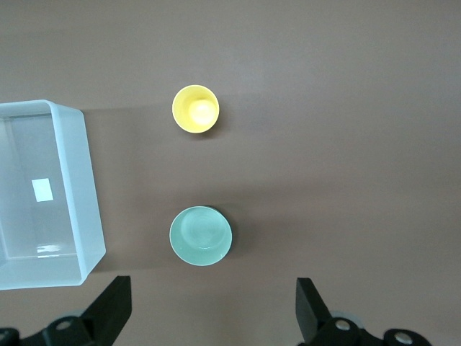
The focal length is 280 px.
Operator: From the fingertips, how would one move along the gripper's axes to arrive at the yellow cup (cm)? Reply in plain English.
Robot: Should be 6.0 centimeters to the left, 16.2 centimeters up and 38.5 centimeters forward.
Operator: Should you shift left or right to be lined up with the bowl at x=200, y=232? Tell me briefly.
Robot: Pretty sure it's left.
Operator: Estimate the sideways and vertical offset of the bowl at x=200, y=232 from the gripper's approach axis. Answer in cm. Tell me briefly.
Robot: Move 5.8 centimeters to the left and 9.2 centimeters down.
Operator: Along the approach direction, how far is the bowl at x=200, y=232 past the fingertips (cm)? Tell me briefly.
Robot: Close to 41.5 centimeters.
